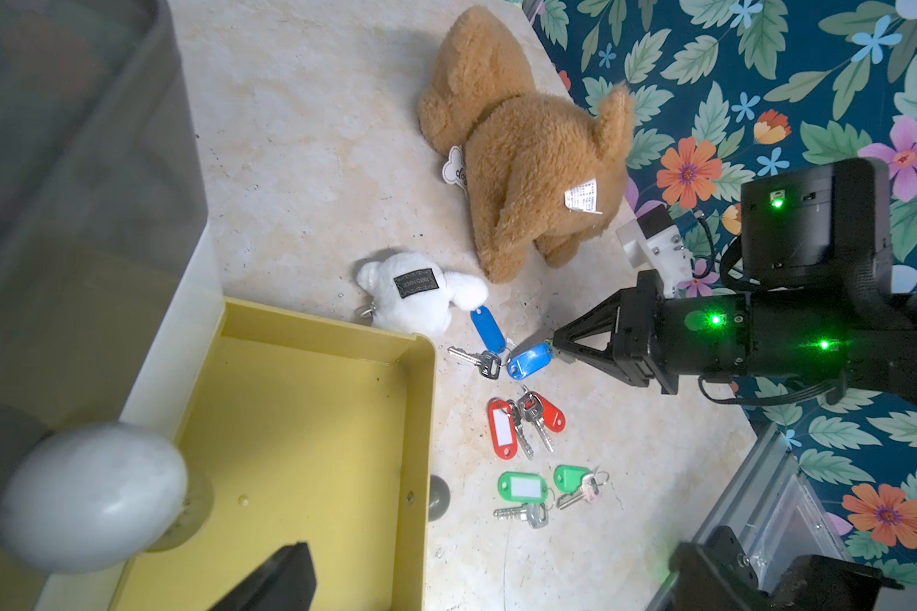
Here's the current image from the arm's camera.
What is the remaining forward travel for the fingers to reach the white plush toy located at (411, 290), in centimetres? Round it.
22

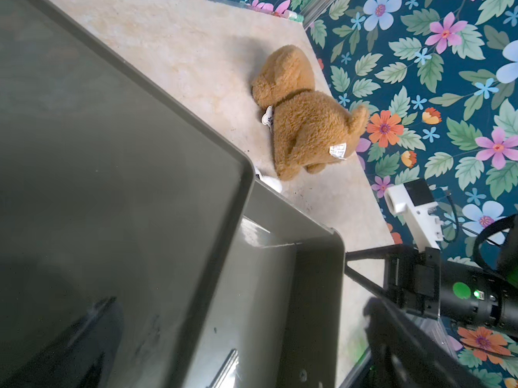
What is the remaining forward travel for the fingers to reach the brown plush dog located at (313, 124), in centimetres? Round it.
34

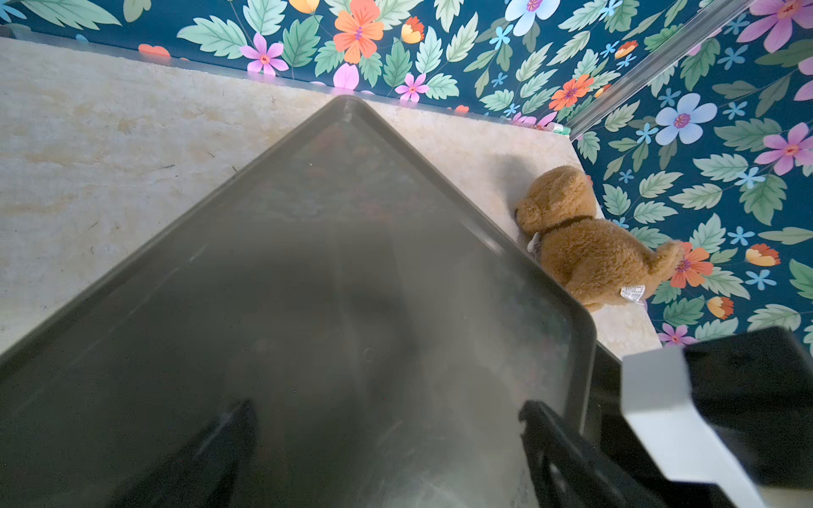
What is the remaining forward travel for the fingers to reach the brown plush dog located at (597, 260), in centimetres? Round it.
29

